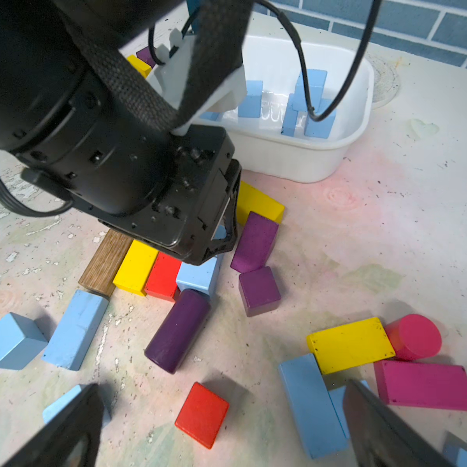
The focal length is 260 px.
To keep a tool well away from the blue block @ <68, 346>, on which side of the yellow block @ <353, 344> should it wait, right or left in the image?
right

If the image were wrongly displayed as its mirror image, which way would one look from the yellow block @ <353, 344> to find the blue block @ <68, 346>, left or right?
right

